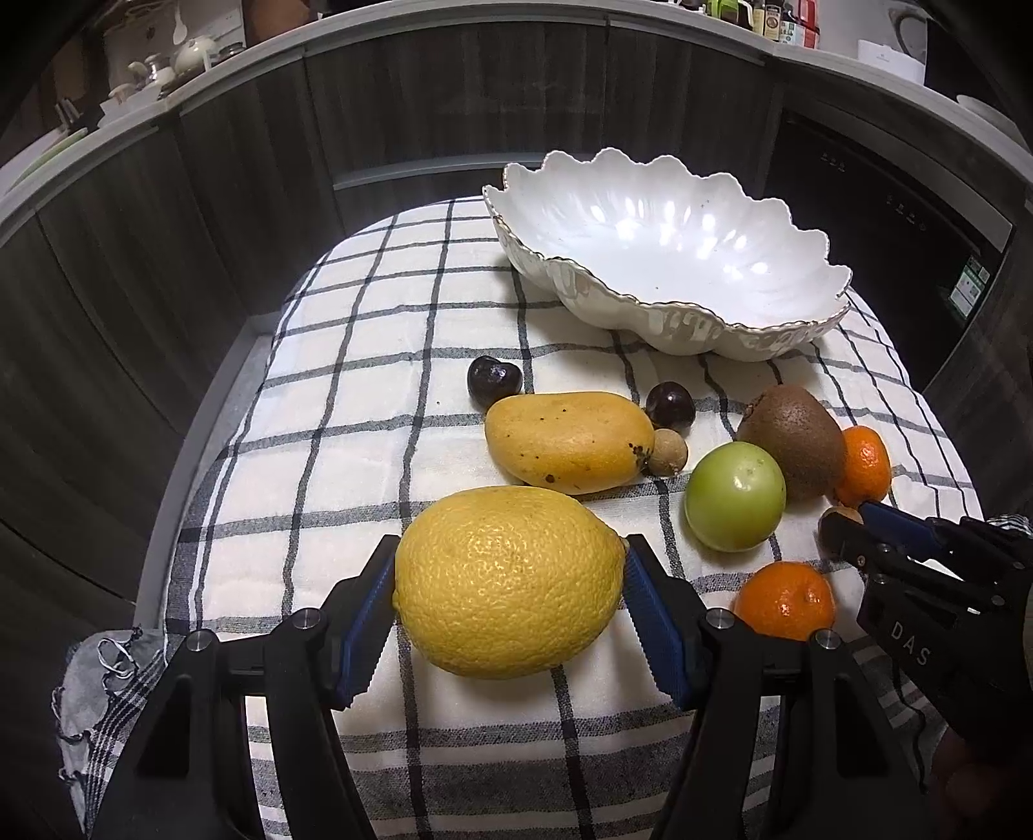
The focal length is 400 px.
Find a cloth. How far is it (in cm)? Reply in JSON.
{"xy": [360, 427], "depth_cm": 21.0}
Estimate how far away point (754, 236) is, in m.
0.290
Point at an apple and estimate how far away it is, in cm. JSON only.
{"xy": [736, 488], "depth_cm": 14.0}
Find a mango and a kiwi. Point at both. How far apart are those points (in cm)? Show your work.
Mango: pixel (586, 441), depth ~ 16.3 cm
Kiwi: pixel (783, 421), depth ~ 15.4 cm
Difference in the image plane ~ 9.7 cm
Depth difference = 16.3 - 15.4 = 0.9 cm
Total distance = sqrt(difference in the image plane**2 + depth difference**2) = sqrt(9.7**2 + 0.9**2) = 9.7 cm
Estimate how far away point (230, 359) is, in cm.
89.8
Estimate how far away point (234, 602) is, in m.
0.148
